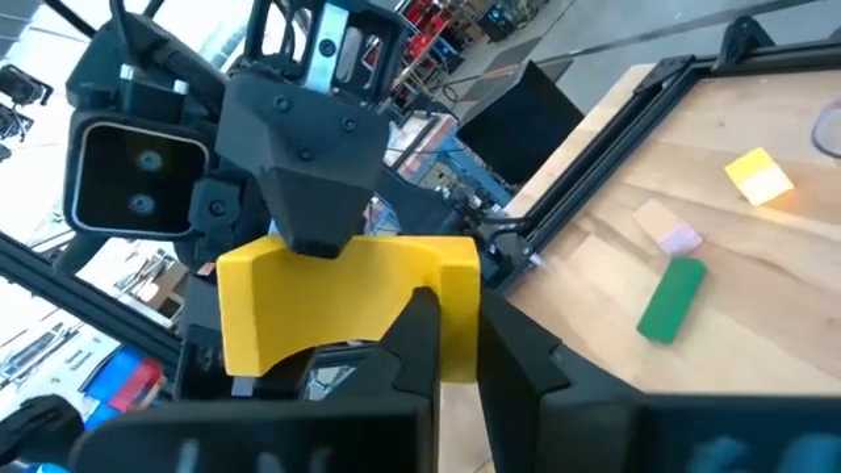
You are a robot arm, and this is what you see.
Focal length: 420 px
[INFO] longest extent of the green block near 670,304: 8 centimeters
